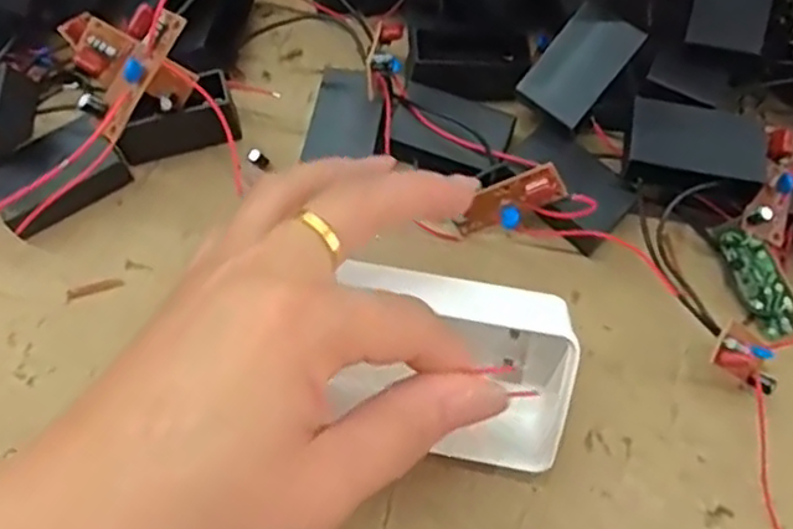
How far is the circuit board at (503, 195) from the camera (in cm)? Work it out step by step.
Endpoints: (455, 224), (562, 179)
Real size ≈ 4.4 cm
Apparent size = sqrt((562 - 455)^2 + (224 - 179)^2) = 116 px
Focal length ≈ 770 px
Depth = focal length * real size / apparent size = 770 * 4.4 / 116 = 29.2 cm
